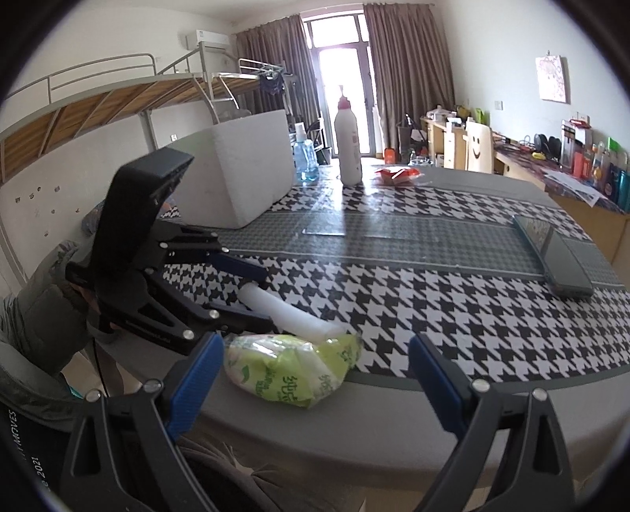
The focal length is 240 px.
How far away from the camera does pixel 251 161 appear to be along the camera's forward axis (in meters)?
0.331

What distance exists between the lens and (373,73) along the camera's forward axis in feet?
8.947

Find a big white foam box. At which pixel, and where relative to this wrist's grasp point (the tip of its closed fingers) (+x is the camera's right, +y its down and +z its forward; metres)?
(240,173), offset (-0.110, -0.173, 0.189)

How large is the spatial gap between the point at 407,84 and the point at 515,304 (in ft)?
12.683

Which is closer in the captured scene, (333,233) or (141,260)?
(141,260)

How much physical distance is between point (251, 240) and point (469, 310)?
0.270 metres

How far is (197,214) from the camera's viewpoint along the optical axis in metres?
0.375

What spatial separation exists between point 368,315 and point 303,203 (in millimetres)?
261

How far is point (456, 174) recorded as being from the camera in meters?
0.448

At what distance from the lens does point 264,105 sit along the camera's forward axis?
131.82 inches

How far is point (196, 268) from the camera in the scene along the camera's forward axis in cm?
28.3

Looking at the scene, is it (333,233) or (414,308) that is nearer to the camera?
(414,308)

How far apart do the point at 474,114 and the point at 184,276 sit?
313.9cm

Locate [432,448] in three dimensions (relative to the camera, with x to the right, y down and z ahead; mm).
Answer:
(67, 103, 98)

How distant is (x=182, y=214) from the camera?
0.397 metres

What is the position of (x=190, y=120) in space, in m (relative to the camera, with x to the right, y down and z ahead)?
(-1.668, -1.972, 2.455)

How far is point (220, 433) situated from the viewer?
5.12 inches

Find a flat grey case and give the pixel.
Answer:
(558, 256)

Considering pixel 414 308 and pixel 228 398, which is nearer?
pixel 228 398

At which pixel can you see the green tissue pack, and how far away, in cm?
[291, 370], 13.2 cm

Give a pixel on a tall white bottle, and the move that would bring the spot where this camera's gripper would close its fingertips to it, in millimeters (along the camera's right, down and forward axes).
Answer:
(347, 147), offset (56, -251, 262)
